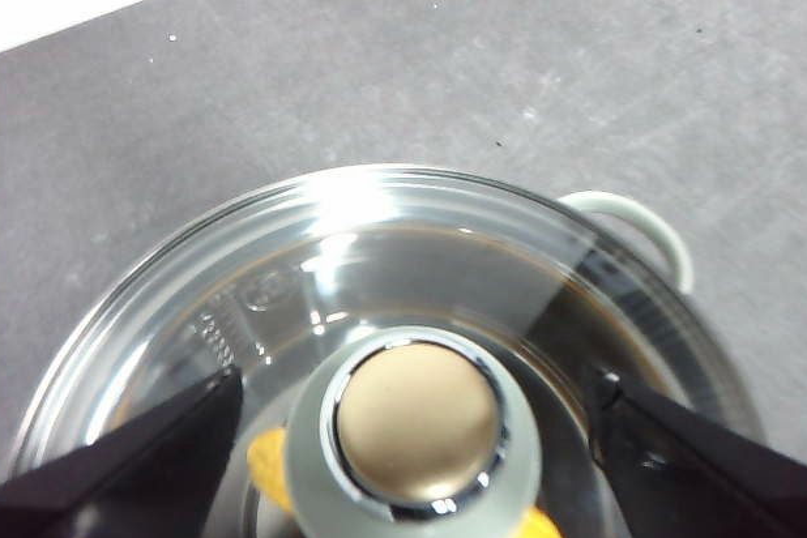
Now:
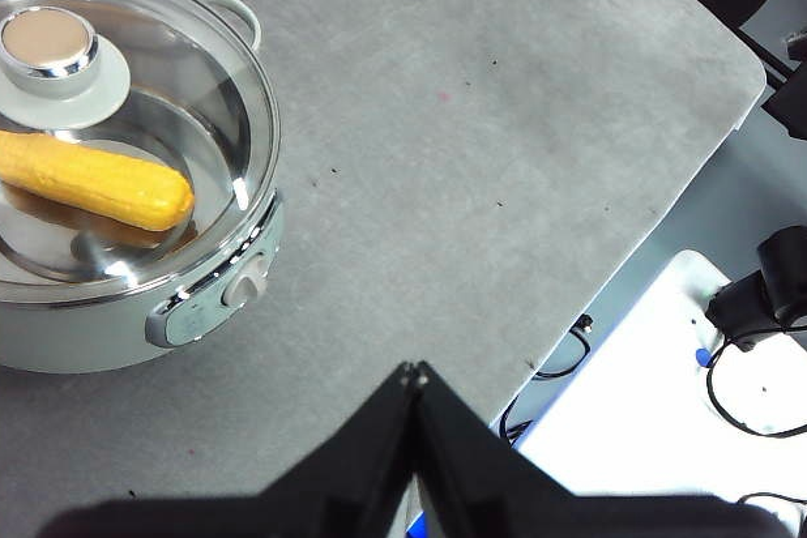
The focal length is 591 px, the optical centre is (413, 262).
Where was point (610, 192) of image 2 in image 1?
out of view
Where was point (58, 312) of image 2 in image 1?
out of view
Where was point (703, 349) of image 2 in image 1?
out of view
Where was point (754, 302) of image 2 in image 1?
out of view
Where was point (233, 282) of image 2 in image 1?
out of view
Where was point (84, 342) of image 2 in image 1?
out of view
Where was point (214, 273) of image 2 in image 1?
out of view
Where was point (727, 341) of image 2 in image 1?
out of view
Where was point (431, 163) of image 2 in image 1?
out of view
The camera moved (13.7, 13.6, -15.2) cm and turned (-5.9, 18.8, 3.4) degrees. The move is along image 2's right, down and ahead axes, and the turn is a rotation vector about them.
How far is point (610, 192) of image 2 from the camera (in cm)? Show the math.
Same point in image 1: out of view, so can't triangulate
Estimated depth ≈ 62.8 cm
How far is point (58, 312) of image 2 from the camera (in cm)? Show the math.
Same point in image 1: out of view, so can't triangulate
Estimated depth ≈ 30.4 cm
